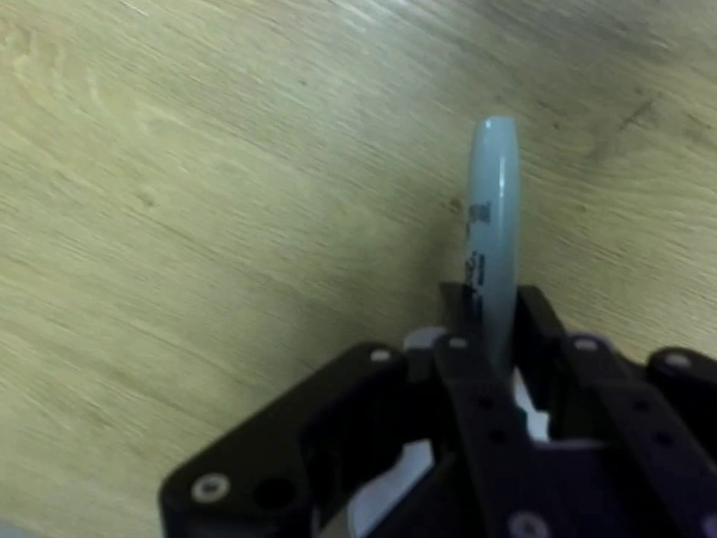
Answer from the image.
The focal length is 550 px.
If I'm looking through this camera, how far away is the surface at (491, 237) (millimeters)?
152 mm
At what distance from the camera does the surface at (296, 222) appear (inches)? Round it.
13 in
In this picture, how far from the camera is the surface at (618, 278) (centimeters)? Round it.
32 cm
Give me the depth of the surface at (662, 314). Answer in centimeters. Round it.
32 cm
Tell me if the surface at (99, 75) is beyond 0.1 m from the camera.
yes
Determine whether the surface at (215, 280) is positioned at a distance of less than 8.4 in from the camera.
no
